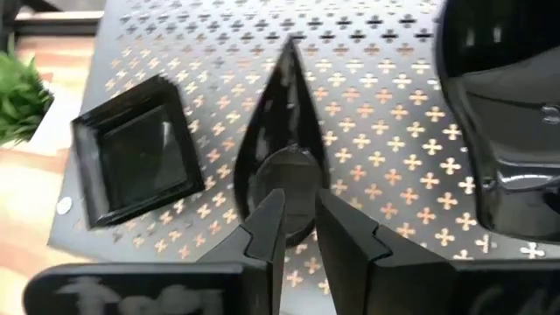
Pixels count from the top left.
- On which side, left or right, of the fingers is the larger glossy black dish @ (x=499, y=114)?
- right
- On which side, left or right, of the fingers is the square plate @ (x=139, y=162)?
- left
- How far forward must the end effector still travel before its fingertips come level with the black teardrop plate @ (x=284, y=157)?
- 3.5cm
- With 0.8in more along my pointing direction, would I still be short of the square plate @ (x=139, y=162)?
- yes
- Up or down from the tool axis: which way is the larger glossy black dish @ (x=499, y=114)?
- up
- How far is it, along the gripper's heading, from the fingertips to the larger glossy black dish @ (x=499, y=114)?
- 2.1cm
